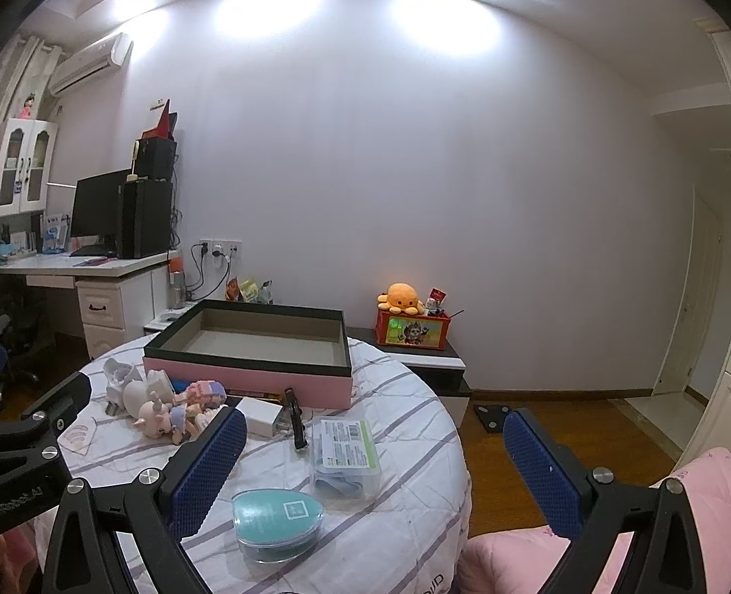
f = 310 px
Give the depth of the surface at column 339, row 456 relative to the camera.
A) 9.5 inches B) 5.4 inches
A
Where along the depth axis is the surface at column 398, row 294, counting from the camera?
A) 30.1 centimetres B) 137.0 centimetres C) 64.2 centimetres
B
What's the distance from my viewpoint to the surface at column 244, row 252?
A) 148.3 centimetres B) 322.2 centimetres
A
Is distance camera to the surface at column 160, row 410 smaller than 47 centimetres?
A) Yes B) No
A
